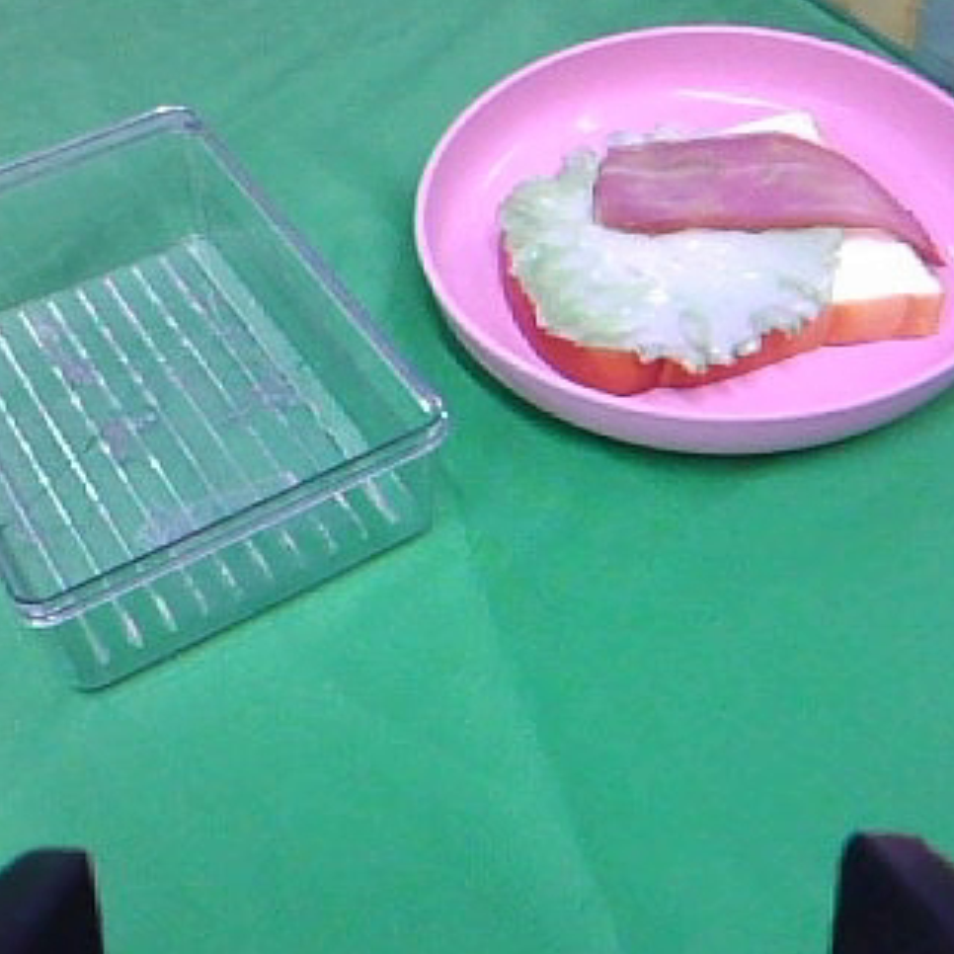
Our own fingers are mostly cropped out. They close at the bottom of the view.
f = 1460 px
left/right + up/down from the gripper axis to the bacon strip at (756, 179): Centering the claw on the bacon strip at (756, 179) means moving it 109 mm right and 16 mm up.
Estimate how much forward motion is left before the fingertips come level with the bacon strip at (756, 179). Along the tool axis, the bacon strip at (756, 179) sits beyond the tool tip by 418 mm.
